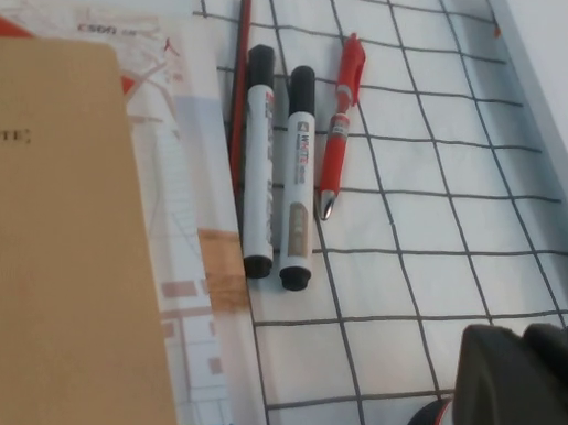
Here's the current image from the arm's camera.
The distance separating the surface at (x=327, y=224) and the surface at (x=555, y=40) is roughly 24.3cm.
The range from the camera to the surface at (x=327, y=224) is 36.4cm.
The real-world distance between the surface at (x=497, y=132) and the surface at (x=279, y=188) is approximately 17.9cm.
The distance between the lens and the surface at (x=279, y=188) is 36.4cm.
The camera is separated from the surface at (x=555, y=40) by 48.6cm.
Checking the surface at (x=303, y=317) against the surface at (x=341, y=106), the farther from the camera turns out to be the surface at (x=341, y=106).
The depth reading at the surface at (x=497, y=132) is 45.9cm.
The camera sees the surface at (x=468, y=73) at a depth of 48.0cm.
